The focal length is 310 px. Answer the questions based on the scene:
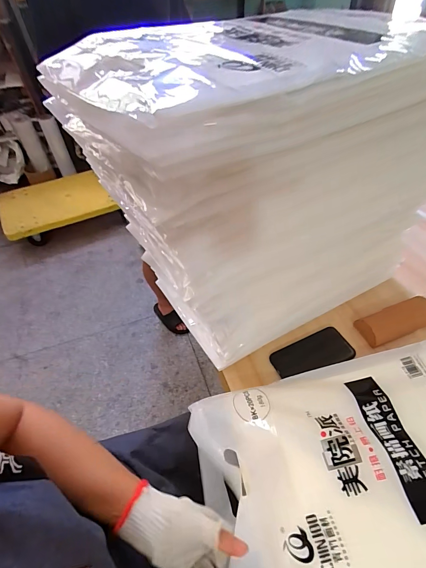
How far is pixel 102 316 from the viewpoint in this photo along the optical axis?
168.6cm

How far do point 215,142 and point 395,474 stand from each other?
45.6 centimetres

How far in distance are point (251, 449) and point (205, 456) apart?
67 millimetres

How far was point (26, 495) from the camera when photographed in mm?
229

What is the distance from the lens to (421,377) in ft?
1.572

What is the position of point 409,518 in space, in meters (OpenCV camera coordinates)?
(0.248, 0.296, 0.346)

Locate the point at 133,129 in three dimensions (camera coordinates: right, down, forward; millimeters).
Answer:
(-57, -111, 240)

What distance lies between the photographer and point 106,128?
0.291 meters

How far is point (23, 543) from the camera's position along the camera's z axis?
20.5 cm

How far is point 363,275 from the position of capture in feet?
1.931

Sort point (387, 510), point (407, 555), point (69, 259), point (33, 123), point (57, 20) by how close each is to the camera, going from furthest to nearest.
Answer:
point (33, 123)
point (69, 259)
point (57, 20)
point (387, 510)
point (407, 555)

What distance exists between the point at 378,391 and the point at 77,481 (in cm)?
44.5

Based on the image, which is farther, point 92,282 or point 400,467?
point 92,282

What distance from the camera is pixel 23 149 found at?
2322mm

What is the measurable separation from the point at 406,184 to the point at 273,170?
272 mm

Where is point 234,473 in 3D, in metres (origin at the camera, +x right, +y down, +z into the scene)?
(0.028, 0.249, 0.378)

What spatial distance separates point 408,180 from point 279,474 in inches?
17.89

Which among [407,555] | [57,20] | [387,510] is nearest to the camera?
[407,555]

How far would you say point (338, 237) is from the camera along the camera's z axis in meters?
0.417

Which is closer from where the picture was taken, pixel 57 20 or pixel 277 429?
pixel 277 429

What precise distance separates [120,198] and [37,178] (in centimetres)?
229.1

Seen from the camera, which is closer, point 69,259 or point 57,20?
point 57,20

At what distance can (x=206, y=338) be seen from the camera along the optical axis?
578 millimetres
